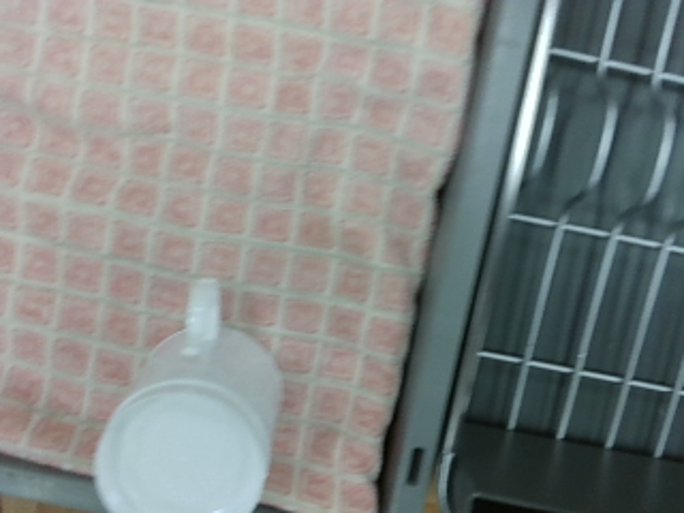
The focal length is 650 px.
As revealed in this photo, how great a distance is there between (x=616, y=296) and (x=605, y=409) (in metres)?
0.071

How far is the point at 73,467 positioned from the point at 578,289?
0.292 m

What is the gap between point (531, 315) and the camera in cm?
39.5

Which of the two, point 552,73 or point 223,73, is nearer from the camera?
point 223,73

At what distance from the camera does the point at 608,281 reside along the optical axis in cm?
39.2

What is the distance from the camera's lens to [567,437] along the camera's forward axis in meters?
0.406

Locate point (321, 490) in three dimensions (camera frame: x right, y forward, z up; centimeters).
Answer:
(-1.6, 33.1, -11.9)

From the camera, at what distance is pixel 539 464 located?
34.0 cm

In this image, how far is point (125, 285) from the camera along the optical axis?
325mm

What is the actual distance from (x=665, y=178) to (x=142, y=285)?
0.980ft

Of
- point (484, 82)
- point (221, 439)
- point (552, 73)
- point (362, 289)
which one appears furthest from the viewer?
point (552, 73)

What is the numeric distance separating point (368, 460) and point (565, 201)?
0.186 m

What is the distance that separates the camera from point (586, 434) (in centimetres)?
40.5

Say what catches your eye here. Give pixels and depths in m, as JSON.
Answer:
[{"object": "cup", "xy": [189, 439], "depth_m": 0.262}, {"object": "cloth", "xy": [236, 172], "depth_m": 0.315}]

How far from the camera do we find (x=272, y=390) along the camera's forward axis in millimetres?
318

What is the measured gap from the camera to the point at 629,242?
38.7cm

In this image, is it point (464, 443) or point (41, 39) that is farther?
point (464, 443)

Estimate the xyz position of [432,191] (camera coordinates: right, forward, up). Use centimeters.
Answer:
(3.8, 31.3, 3.1)
